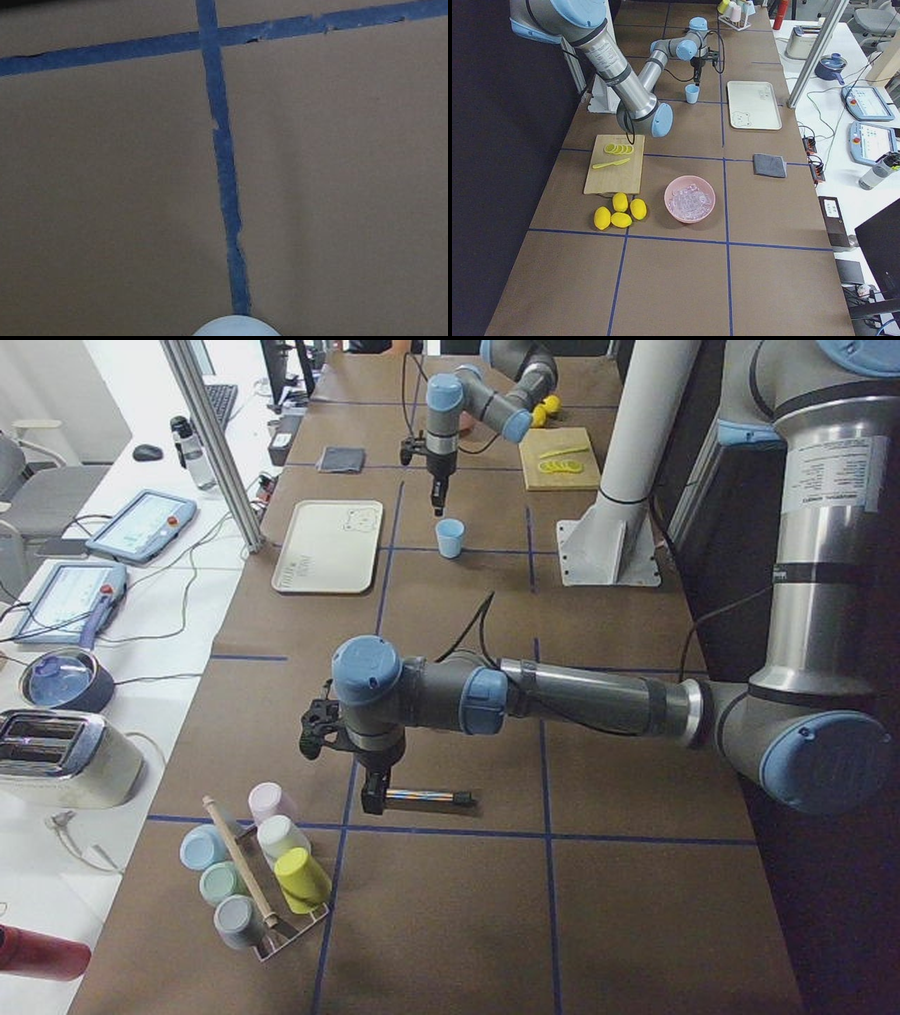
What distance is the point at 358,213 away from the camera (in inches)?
10.84

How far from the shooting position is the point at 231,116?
27.7cm

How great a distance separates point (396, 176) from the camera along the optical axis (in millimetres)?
274

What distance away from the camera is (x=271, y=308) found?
0.277 metres

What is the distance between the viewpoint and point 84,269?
0.281 m

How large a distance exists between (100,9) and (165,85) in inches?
2.10

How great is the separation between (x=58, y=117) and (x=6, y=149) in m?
0.032

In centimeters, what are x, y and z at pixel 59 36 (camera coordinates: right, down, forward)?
(-8.6, -7.0, 28.0)

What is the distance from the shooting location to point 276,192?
10.89 inches

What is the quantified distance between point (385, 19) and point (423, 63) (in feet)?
0.097

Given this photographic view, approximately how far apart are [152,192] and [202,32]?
0.285 feet

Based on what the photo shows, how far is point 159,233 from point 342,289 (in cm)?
9.7

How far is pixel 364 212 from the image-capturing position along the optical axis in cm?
27.5

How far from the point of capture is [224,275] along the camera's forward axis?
0.278 m

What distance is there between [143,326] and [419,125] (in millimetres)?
173

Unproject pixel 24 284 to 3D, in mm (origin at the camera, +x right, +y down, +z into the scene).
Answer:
(-104, 61, 282)

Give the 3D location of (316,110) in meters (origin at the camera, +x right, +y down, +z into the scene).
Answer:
(0.047, -0.029, 0.275)

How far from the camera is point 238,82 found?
0.908 feet
